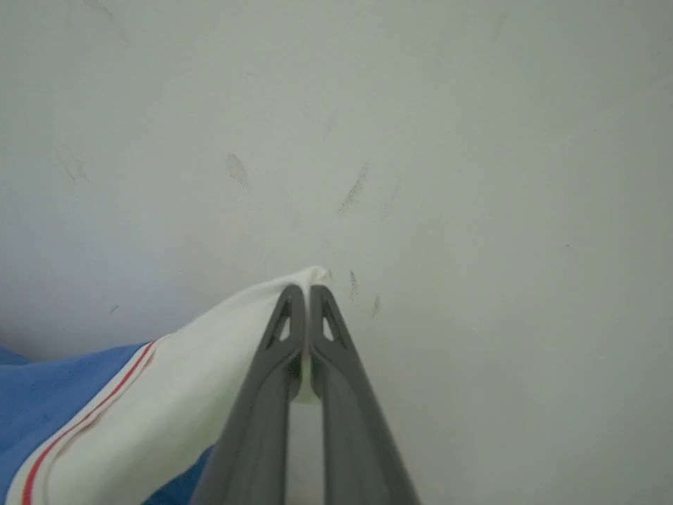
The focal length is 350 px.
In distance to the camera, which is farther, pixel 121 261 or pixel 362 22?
pixel 121 261

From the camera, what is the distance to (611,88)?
5.57 inches

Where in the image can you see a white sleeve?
(177, 379)

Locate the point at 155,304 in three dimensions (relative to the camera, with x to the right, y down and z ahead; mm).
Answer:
(-119, 34, 216)

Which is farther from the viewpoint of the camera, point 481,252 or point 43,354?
point 43,354

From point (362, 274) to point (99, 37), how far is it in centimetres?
17.0

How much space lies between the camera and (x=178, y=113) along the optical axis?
15.8 cm

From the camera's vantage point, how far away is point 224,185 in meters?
0.173

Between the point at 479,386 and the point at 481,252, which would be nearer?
the point at 481,252

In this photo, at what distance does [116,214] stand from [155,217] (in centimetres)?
2.5

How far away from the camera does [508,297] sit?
0.624 ft

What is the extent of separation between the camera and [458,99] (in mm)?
147

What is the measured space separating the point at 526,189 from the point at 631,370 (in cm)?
13.5

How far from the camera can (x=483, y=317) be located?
19.8 cm

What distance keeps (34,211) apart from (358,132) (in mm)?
198

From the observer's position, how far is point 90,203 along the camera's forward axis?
184 millimetres

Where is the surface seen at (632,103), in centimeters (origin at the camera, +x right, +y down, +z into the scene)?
(11.9, -6.0, 14.3)

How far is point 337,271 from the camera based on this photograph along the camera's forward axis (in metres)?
0.192
